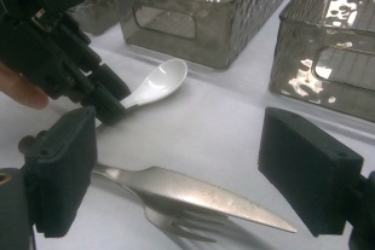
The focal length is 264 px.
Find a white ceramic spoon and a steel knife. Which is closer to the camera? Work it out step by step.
White ceramic spoon: pixel (159, 81), depth ≈ 28.1 cm
Steel knife: pixel (201, 196), depth ≈ 19.0 cm
Compare the depths: 19.0 < 28.1
Answer: steel knife
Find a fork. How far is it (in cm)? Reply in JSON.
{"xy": [177, 223], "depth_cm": 17.8}
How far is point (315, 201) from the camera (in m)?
0.08
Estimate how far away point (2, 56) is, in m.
0.17
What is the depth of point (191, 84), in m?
0.28
